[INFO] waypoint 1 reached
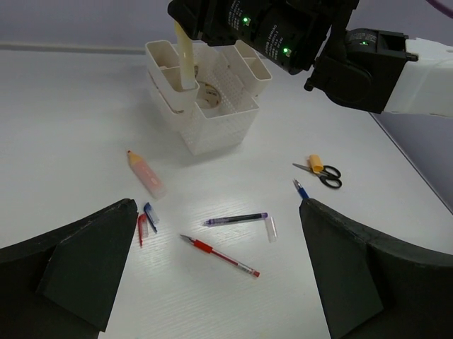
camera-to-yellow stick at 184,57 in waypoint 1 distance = 15.4 in.
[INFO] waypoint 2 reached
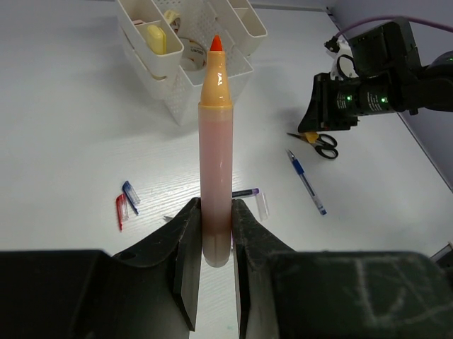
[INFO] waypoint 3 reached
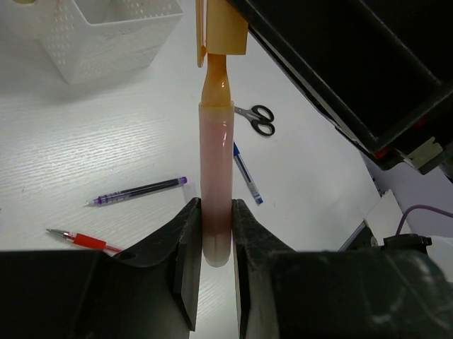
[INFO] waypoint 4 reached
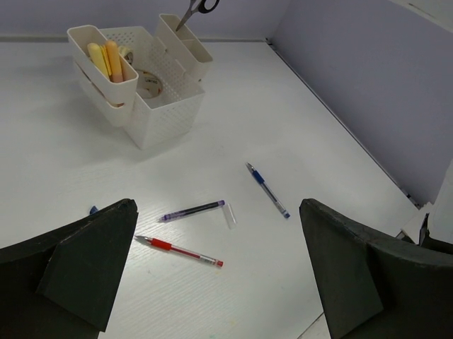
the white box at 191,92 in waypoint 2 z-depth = 15.6 in.
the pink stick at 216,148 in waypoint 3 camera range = 4.4 in.
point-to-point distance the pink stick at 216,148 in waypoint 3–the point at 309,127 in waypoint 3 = 20.4 in.
